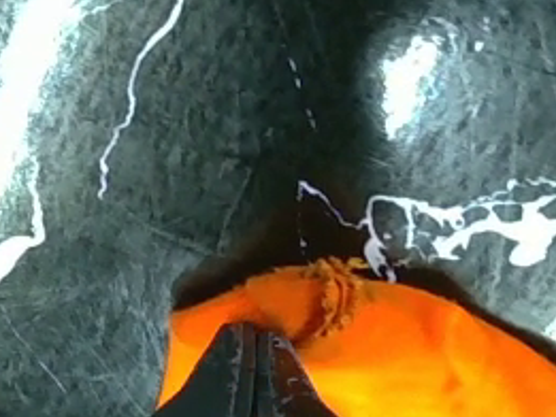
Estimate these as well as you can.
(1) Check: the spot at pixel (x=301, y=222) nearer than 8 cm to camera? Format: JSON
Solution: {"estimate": false}
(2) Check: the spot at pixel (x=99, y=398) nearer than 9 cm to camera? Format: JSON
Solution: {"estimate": false}
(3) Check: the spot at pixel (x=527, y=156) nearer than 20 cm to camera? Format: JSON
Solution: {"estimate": true}
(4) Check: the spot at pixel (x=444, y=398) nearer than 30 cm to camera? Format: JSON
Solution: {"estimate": true}
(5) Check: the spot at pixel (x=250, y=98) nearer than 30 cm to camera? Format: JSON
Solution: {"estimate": true}
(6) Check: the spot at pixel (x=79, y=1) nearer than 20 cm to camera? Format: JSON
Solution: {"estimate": true}
